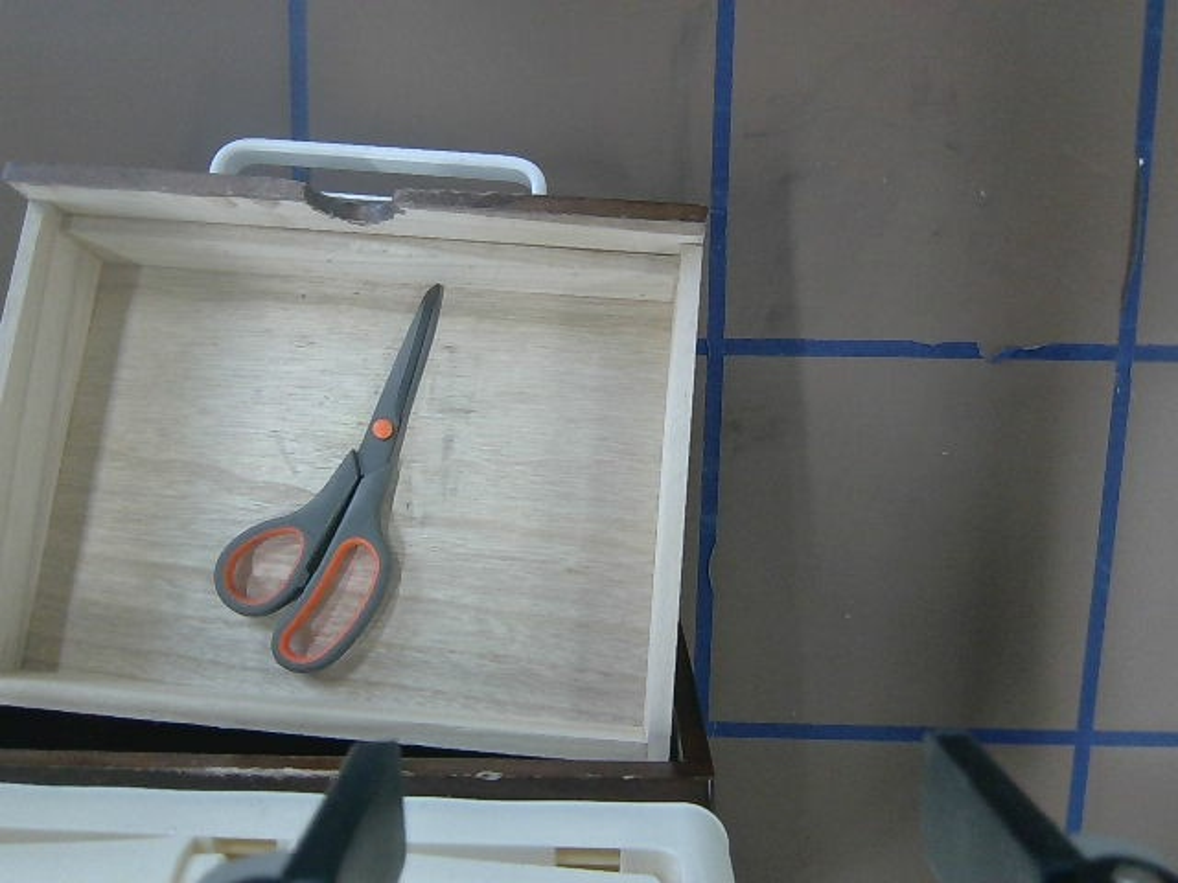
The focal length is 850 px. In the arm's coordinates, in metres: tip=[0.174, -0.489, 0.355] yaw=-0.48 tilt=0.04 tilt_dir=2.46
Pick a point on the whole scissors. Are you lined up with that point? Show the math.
Whole scissors: pixel (341, 525)
Spot straight below the gripper: (641, 515)
Offset right in the image ≈ -0.144 m
Offset up in the image ≈ -0.001 m
Image right, in the arm's axes = (cos(yaw), sin(yaw)) = (cos(-0.48), sin(-0.48)) = (0.887, -0.462)
Image up, in the arm's axes = (-sin(yaw), cos(yaw)) = (0.462, 0.887)
Move = offset right × image right + offset up × image up = -0.144 × (0.887, -0.462) + (-0.001) × (0.462, 0.887) = (-0.128, 0.066) m
New position = tip + move = (0.174, -0.489) + (-0.128, 0.066) = (0.046, -0.423) m
Distance to move = √((-0.128)² + 0.066²) = 0.144 m
Lined up (within 0.02 m)? 0.144 ≥ 0.02, so no
